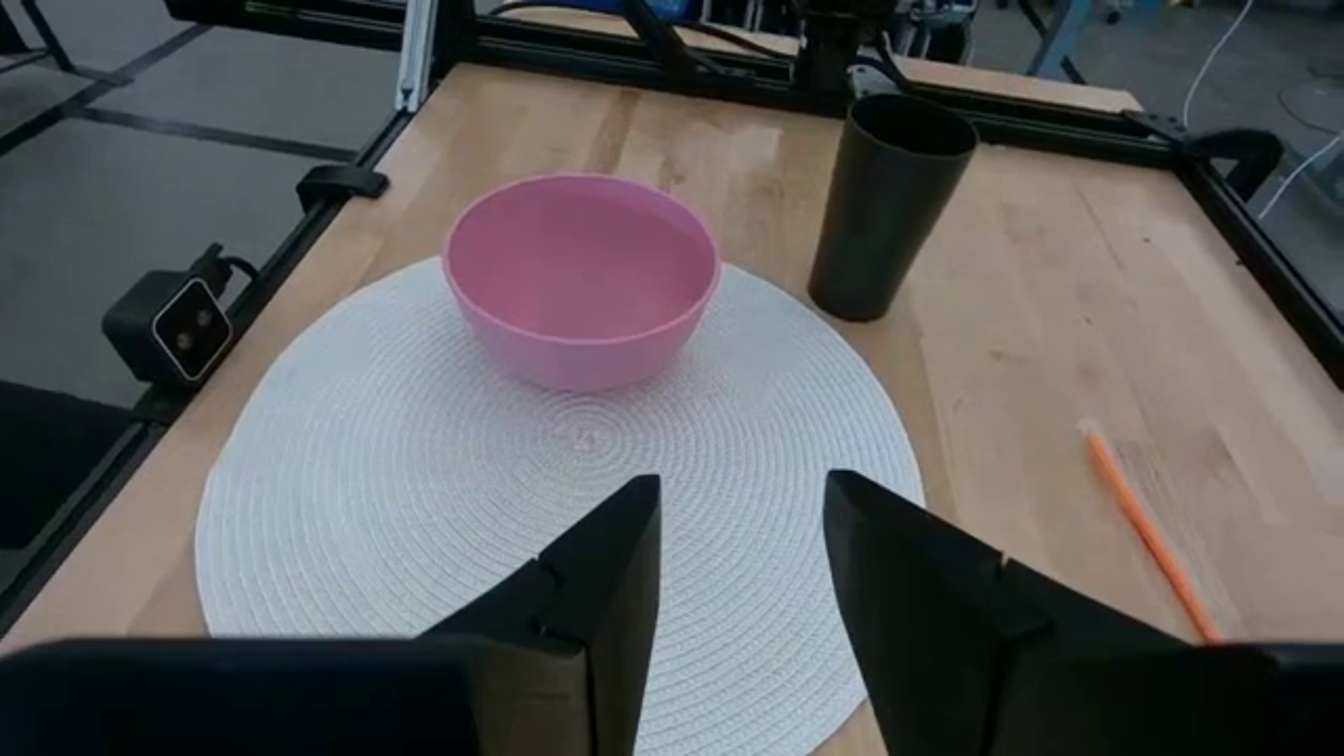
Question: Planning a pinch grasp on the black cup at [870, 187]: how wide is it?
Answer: About 0.067 metres.

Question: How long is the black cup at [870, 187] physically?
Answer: About 0.143 metres.

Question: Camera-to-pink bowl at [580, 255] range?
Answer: About 0.430 metres.

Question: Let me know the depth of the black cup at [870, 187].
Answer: About 0.390 metres.

